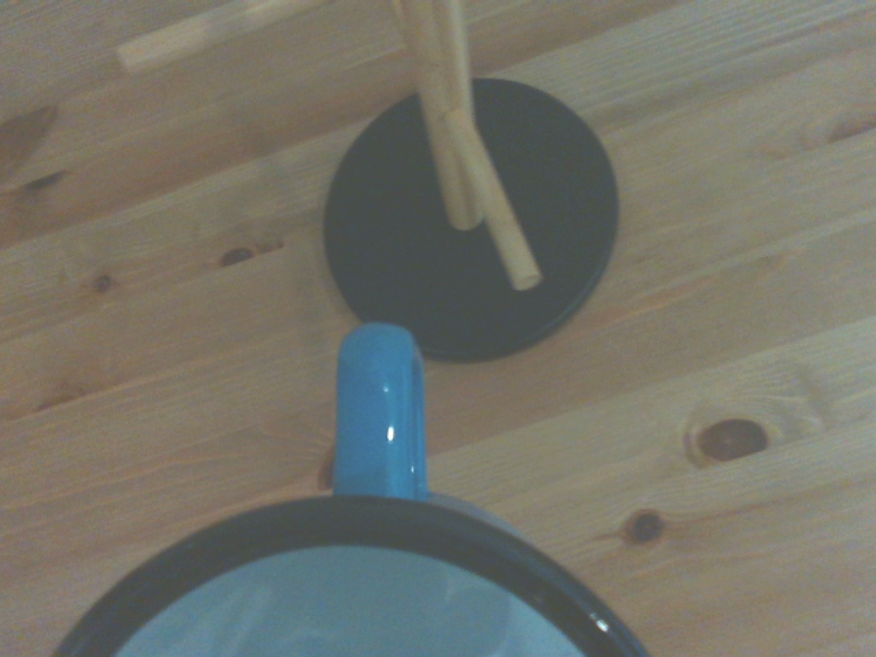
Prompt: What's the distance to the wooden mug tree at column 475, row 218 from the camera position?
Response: approximately 42.5 centimeters

